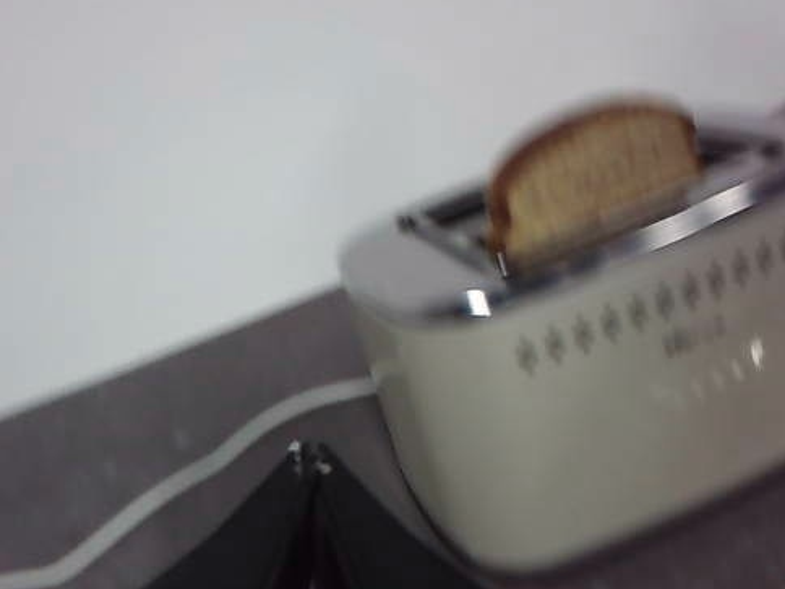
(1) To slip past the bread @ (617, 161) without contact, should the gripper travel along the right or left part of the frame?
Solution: left
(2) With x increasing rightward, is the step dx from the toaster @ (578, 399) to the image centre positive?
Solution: no
